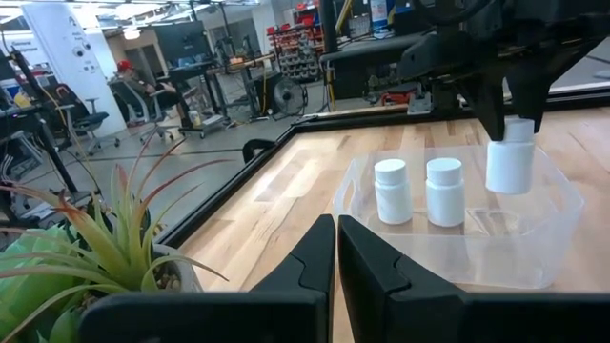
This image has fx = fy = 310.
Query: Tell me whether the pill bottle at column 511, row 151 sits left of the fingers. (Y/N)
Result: N
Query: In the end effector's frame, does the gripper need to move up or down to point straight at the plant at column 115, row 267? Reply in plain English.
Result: To aim directly at the plant at column 115, row 267, the end effector must shift, in its own frame, down.
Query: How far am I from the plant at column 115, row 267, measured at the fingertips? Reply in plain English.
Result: From the fingertips, the distance to the plant at column 115, row 267 comes to 0.105 m.
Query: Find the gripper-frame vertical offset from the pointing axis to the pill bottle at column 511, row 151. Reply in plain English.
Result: The TCP, moving up or down in the gripper's frame to center on the pill bottle at column 511, row 151, needs to go 0.022 m down.
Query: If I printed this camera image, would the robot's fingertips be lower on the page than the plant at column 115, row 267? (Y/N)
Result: N.
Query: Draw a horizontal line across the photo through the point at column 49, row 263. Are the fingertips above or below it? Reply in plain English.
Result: The fingertips appear above the point at column 49, row 263 in the photo.
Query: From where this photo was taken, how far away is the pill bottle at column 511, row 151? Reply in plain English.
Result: As far as I can tell, the pill bottle at column 511, row 151 is 0.287 m from the camera.
